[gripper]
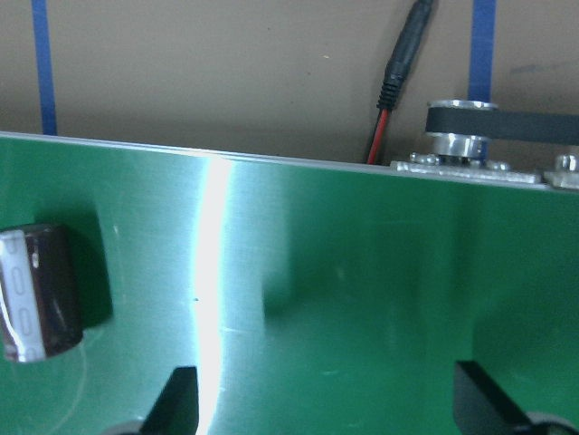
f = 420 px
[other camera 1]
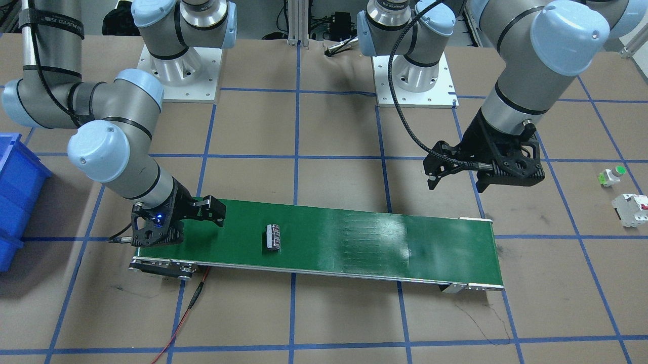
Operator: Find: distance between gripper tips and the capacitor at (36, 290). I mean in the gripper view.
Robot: 12.3 centimetres
